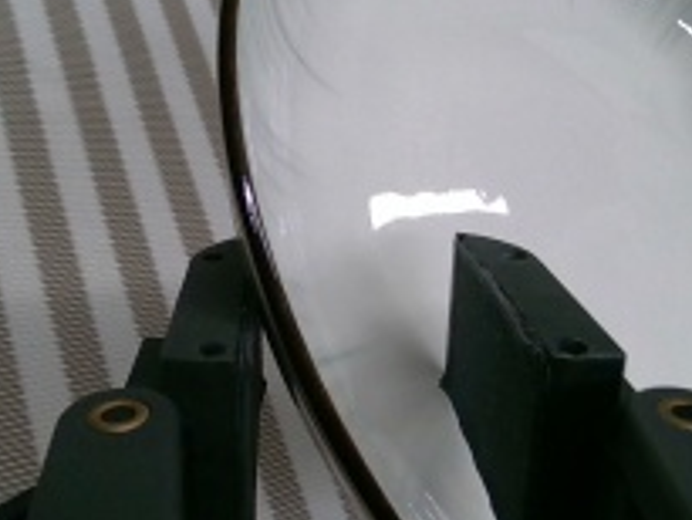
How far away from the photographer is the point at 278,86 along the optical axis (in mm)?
115

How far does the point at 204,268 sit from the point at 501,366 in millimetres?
39

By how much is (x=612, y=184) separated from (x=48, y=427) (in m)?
0.150

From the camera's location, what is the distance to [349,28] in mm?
138

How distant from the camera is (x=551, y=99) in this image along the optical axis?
177mm

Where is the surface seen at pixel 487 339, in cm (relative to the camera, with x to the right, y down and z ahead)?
(1.6, 0.9, 8.7)

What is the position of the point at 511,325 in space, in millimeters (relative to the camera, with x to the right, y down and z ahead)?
(18, 7, 80)

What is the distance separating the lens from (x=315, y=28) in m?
0.129

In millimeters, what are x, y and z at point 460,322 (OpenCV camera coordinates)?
(15, 8, 100)

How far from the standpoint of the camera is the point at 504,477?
82 mm

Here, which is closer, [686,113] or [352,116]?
[352,116]

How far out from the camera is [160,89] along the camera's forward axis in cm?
25.2

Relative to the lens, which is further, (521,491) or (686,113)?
(686,113)

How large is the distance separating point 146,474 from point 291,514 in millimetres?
153

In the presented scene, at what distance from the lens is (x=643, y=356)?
0.550 feet

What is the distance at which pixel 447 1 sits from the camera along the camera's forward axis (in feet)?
0.545

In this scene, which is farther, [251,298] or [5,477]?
[5,477]

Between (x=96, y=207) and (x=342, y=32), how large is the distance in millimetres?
112

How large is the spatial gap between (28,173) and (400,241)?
132mm

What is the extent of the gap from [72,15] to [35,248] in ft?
0.309

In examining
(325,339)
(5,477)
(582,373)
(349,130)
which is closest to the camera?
(582,373)

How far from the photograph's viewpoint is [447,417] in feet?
0.365

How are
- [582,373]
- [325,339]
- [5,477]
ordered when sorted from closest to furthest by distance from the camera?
[582,373] → [325,339] → [5,477]
